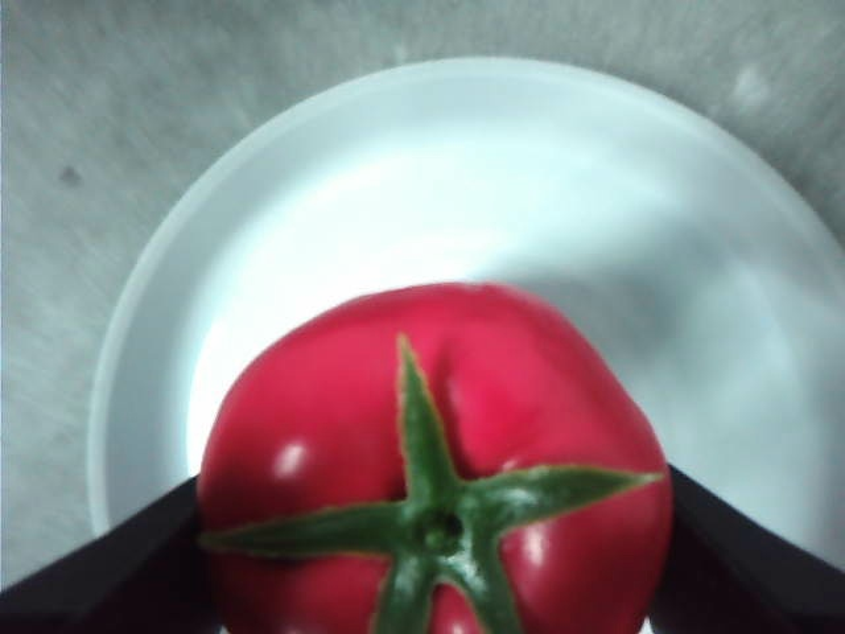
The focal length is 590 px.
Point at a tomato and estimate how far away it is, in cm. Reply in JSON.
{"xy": [429, 462], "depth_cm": 8.5}
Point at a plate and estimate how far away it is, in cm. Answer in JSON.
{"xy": [556, 181], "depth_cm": 15.0}
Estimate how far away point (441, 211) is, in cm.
15.5
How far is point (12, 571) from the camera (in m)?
0.18
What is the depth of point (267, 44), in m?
0.17
